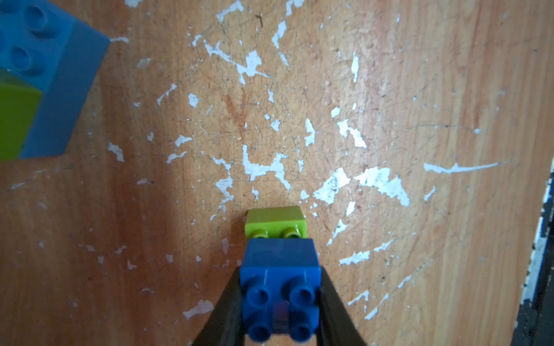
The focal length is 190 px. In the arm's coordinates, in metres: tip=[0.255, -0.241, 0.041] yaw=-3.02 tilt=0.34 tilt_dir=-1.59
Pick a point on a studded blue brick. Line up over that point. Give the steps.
Studded blue brick: at (280, 260)
Spot straight below the gripper: (280, 277)
Offset right in the image: about 0.000 m
Offset up in the image: about 0.017 m
Image right, in the arm's axes = (cos(yaw), sin(yaw)) = (cos(-3.02), sin(-3.02)) = (-0.993, -0.121)
Image up, in the arm's axes = (-sin(yaw), cos(yaw)) = (0.121, -0.993)
Move = offset right * image right + offset up * image up = 0.000 * (-0.993, -0.121) + 0.017 * (0.121, -0.993) = (0.002, -0.017) m
Goal = tip + move = (0.255, -0.241) + (0.002, -0.017) = (0.257, -0.258) m
Distance to move = sqrt(0.002^2 + (-0.017)^2) = 0.017 m
Lined up before the move (within 0.02 m)? 0.017 < 0.02, so yes
